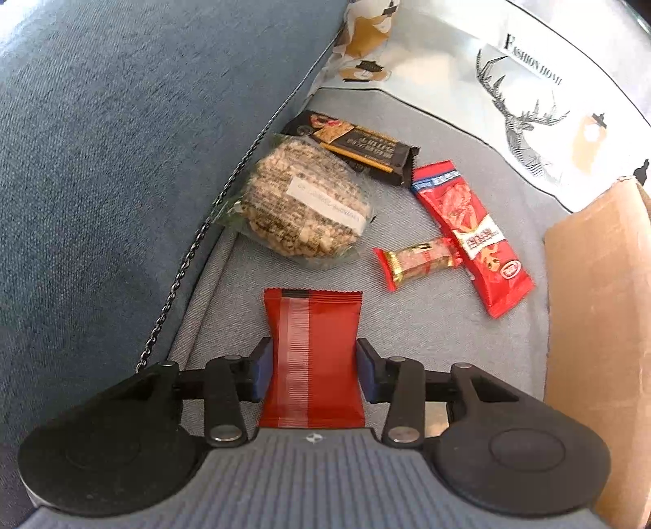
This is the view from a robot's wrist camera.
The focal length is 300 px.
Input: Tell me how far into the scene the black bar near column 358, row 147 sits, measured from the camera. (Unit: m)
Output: 0.225
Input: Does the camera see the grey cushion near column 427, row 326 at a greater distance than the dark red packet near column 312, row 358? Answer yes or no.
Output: Yes.
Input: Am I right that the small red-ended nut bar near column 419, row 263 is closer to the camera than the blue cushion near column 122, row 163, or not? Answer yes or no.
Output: No.
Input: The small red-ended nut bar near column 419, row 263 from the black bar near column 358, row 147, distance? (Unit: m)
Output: 0.104
